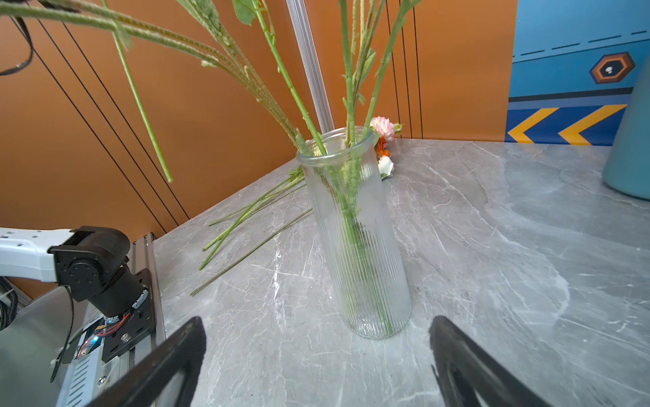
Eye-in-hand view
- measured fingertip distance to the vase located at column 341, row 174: 4.3 in
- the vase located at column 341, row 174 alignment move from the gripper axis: 0.8 in to the right / 0.9 in up
